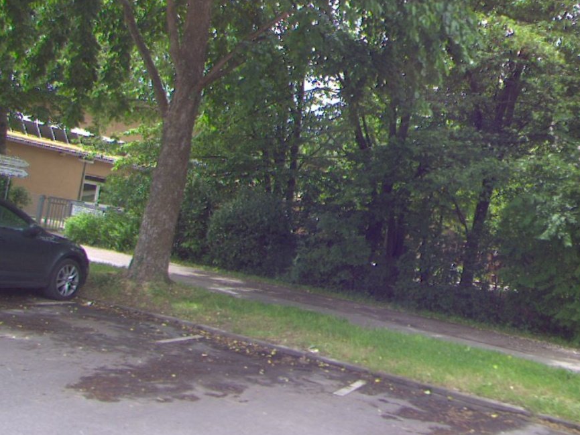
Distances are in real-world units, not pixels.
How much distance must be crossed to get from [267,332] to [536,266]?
6.64m

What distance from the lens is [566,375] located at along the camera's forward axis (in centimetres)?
846

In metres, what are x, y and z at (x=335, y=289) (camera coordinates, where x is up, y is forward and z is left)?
(-1.81, 17.23, -1.20)

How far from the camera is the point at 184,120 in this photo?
38.9 ft

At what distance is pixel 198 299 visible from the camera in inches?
445

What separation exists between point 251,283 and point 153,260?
4.82 metres

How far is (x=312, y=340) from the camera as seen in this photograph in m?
9.11

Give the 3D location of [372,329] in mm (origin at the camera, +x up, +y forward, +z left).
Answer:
(-1702, 10374, -1313)

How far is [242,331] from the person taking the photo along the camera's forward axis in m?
9.45

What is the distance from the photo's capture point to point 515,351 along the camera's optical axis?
10.5 m

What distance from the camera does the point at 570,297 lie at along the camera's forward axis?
498 inches

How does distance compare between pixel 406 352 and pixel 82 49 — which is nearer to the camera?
pixel 406 352

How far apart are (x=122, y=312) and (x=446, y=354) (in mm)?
4925

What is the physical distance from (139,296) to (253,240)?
7694mm

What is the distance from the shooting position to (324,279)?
17.8 meters

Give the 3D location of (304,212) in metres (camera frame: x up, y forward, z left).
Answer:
(0.16, 20.17, -0.47)

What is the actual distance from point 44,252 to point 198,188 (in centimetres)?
1015

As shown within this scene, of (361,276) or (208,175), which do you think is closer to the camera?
(361,276)

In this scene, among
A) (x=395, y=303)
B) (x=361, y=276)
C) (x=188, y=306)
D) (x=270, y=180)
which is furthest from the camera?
(x=270, y=180)

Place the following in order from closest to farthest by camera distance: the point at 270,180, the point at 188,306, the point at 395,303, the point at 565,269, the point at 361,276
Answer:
the point at 188,306, the point at 565,269, the point at 395,303, the point at 361,276, the point at 270,180

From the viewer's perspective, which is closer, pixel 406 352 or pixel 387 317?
pixel 406 352

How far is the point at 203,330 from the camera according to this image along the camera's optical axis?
9.67 m

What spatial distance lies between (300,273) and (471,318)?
16.5 ft
